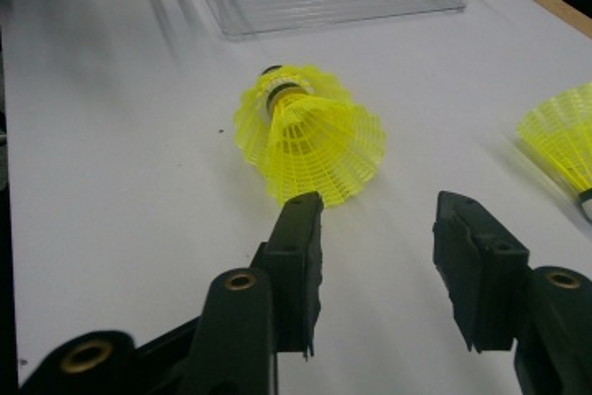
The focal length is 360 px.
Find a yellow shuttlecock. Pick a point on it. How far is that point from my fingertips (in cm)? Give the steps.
Where the fingertips would meet: pixel (376, 218), depth ≈ 11.2 cm
Yellow shuttlecock: pixel (569, 129), depth ≈ 21.5 cm
Forward = object depth - fingertip depth = 21.5 - 11.2 = 10.3 cm
Right of the fingertips ≈ 12.6 cm
Down from the fingertips ≈ -4.8 cm
Total distance = sqrt(forward^2 + right^2 + down^2) = sqrt(10.3^2 + 12.6^2 + (-4.8)^2) = 17.0 cm
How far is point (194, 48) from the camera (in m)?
0.269
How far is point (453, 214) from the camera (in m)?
0.089
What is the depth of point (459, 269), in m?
0.083
